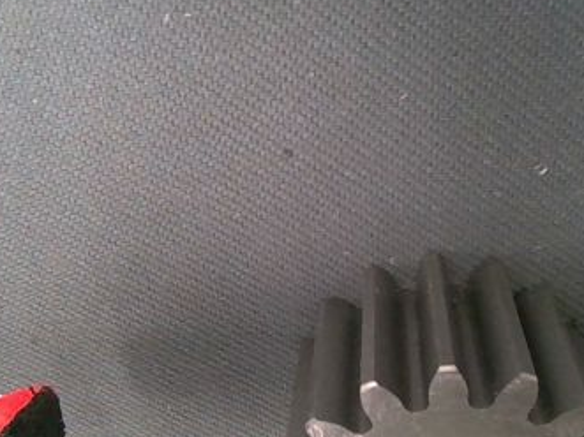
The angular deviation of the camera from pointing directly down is 28 degrees.
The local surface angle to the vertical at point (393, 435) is 87 degrees.
